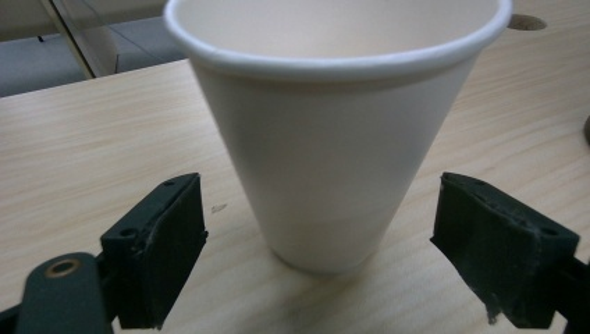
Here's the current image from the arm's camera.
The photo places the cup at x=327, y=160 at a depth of 0.074 metres.
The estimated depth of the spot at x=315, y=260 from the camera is 0.127 metres.
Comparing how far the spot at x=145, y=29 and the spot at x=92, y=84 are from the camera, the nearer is the spot at x=92, y=84.
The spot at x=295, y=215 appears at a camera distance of 0.099 metres.
